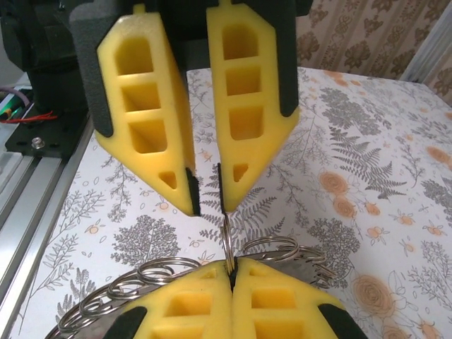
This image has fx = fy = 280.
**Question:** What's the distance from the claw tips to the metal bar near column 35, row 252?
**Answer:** 232mm

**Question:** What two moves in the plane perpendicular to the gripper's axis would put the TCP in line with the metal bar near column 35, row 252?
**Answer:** left: 172mm, down: 98mm

